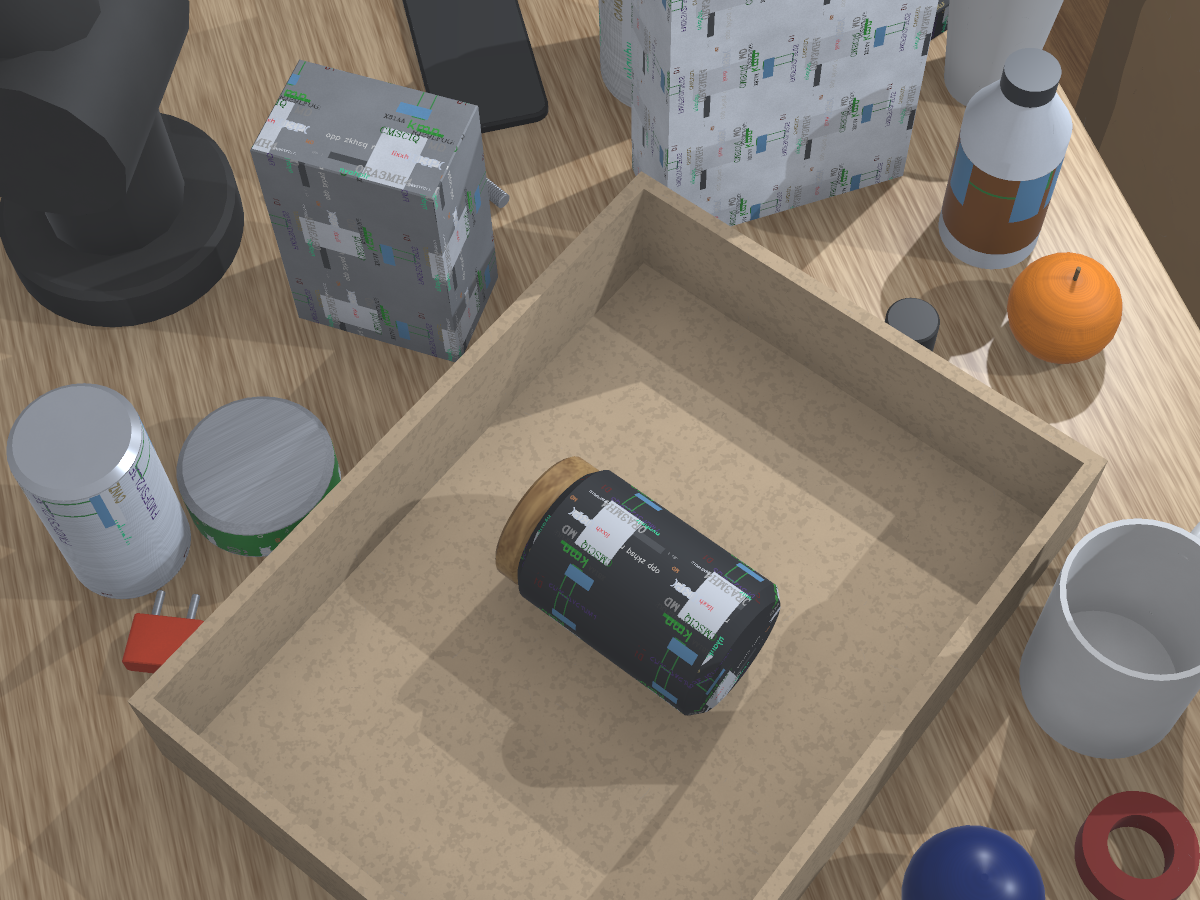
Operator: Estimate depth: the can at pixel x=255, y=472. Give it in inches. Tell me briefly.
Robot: Estimated at 38.9 in.
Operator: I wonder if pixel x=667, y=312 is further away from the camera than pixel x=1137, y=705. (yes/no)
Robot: yes
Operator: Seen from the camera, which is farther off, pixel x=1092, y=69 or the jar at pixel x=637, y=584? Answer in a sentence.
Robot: Pixel x=1092, y=69 is the more distant one.
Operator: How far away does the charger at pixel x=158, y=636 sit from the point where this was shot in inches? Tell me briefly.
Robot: About 38.0 in from the camera.
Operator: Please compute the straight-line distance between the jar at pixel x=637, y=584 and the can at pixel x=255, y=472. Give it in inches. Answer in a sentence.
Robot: The distance is about 8.9 in.
